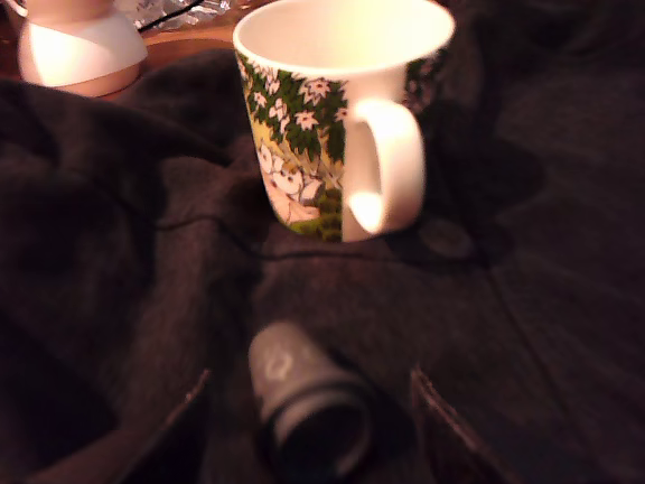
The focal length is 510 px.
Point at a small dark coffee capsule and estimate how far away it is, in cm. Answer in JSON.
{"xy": [315, 417], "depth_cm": 12.9}
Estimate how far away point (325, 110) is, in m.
0.173
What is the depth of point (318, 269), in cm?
20.4
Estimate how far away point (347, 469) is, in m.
0.141
